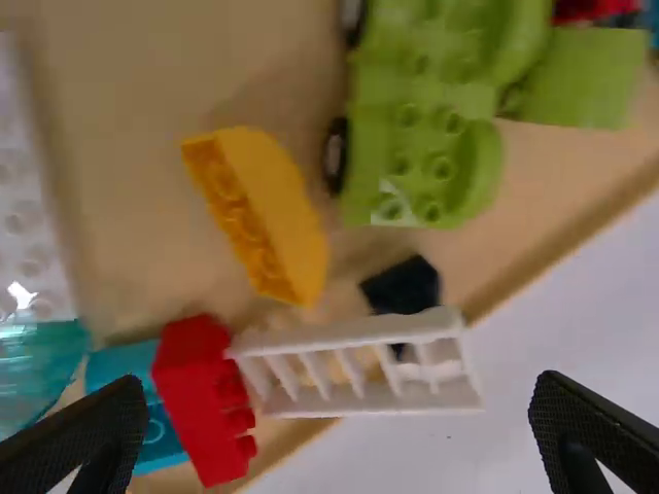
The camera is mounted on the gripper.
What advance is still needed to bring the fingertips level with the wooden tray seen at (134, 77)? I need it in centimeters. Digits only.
8.1
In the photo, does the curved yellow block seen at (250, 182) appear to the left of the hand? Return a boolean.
true
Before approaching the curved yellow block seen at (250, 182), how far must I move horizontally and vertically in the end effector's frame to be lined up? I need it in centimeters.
3.0 to the left, 3.4 up
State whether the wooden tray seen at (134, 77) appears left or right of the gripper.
left
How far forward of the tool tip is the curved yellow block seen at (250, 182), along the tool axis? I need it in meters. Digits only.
0.062
